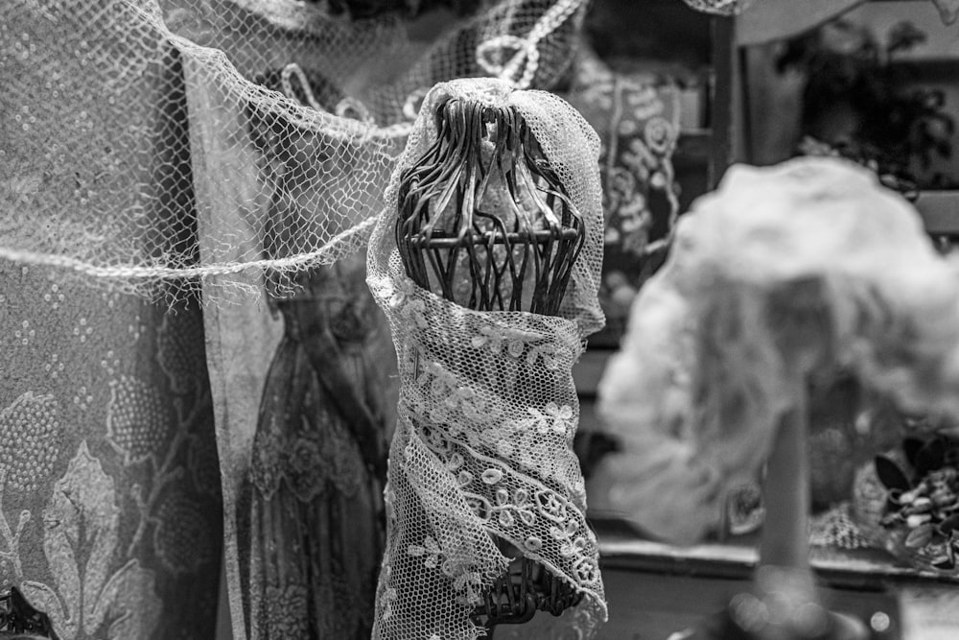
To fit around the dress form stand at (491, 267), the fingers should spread 0.14 m.
